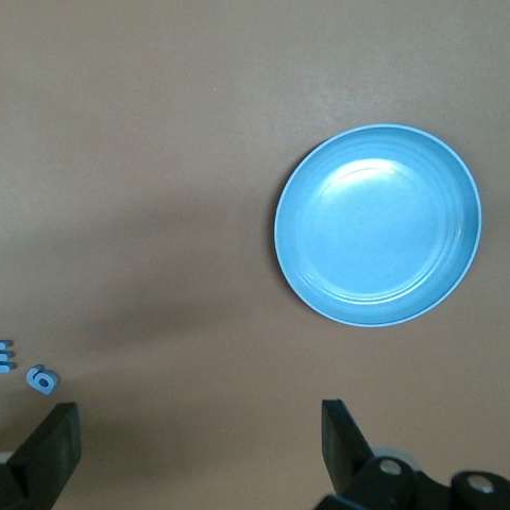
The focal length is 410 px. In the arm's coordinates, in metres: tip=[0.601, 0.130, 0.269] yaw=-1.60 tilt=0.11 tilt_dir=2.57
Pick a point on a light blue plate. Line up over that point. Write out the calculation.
Light blue plate: pixel (378, 225)
Spot straight below the gripper: (230, 258)
Error right in the picture ~ 0.150 m
Error up in the picture ~ 0.034 m
Picture right, in the arm's axes = (cos(yaw), sin(yaw)) = (cos(-1.60), sin(-1.60)) = (-0.029, -1.000)
Picture up, in the arm's axes = (-sin(yaw), cos(yaw)) = (1.000, -0.029)
Move = error right * picture right + error up * picture up = 0.150 * (-0.029, -1.000) + 0.034 * (1.000, -0.029) = (0.030, -0.151) m
Goal = tip + move = (0.601, 0.130) + (0.030, -0.151) = (0.631, -0.021) m
Distance to move = sqrt(0.030**2 + (-0.151)**2) = 0.154 m
Lined up already (within 0.02 m)? 0.154 >= 0.02, so no
